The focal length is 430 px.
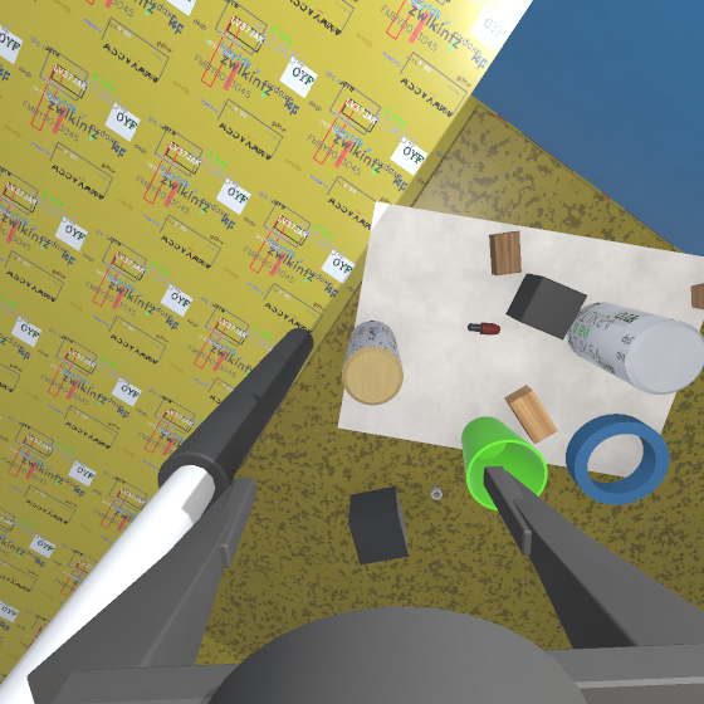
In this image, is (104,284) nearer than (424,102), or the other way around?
(424,102)

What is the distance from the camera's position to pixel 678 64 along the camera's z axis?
2.033 ft

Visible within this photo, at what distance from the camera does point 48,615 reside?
5.246ft

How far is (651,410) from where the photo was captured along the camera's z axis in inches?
19.62

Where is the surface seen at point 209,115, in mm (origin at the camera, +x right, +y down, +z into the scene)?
(-384, -638, 1151)

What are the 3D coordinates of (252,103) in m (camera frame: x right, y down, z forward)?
(-0.266, -0.662, 1.139)

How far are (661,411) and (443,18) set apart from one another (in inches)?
42.53

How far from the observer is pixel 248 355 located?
131.2 cm

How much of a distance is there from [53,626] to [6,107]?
56.81 inches

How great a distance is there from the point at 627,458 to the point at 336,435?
35.3cm

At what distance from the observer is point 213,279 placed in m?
1.260

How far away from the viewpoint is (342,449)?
1.739 feet

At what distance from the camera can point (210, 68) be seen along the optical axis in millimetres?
1123

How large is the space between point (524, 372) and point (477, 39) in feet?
3.307

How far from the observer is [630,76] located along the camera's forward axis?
0.699 m

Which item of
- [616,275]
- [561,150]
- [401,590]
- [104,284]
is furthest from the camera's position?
[104,284]

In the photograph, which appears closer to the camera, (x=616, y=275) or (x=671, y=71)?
(x=616, y=275)
